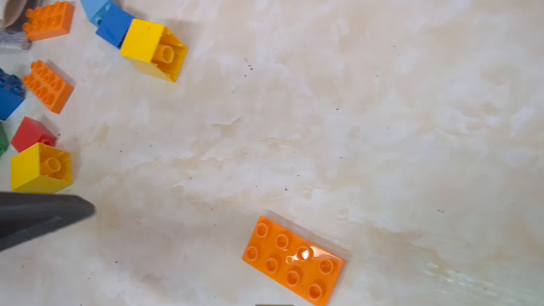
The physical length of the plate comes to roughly 2.5 inches.
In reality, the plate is 1.3 inches wide.
